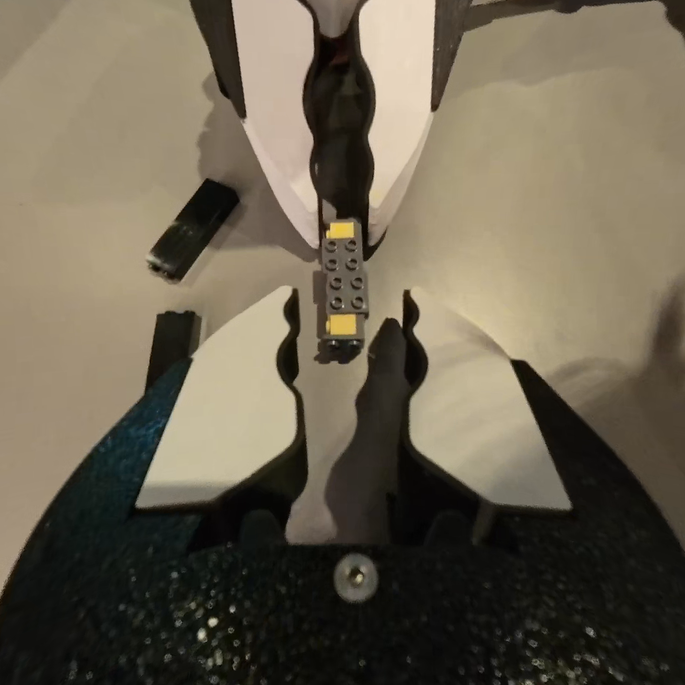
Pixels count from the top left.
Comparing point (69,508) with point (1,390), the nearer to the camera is point (69,508).
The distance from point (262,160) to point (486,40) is 166 mm.
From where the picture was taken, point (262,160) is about 138 mm away.
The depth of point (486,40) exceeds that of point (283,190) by 56 mm.
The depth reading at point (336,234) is 149 mm.
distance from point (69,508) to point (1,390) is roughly 133 mm
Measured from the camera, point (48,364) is 161 mm away.
